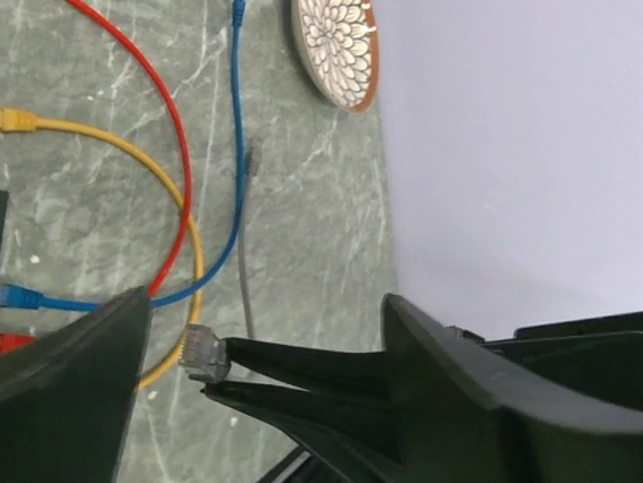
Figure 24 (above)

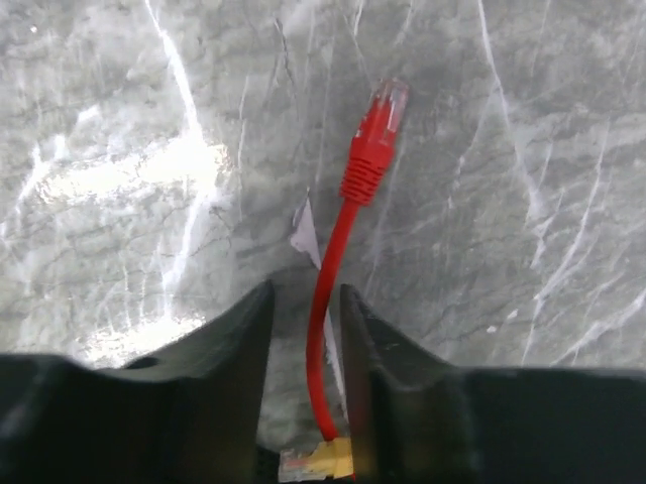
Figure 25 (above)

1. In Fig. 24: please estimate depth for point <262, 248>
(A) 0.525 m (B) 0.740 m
A
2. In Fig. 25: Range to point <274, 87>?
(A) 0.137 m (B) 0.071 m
A
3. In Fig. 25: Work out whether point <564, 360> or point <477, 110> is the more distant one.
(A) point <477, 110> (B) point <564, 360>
B
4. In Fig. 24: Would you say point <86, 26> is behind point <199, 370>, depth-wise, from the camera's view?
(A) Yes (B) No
A
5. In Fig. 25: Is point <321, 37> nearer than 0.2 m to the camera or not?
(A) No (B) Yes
B
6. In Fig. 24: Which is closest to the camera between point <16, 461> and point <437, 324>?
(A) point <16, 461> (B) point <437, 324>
A
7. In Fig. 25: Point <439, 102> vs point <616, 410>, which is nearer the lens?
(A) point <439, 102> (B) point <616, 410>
B
